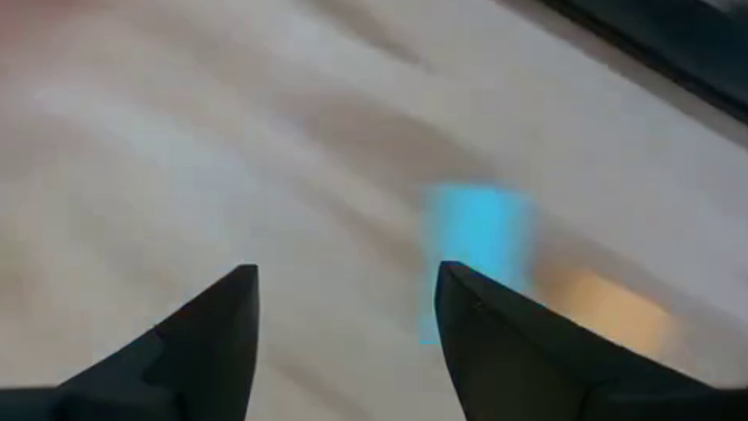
To bring the tool in line with the orange block located at column 608, row 308, nudge it right.
The gripper's remaining advance to be level with the orange block located at column 608, row 308 is 7.5cm.
To line up with the blue block located at column 478, row 250, the gripper must shift right.
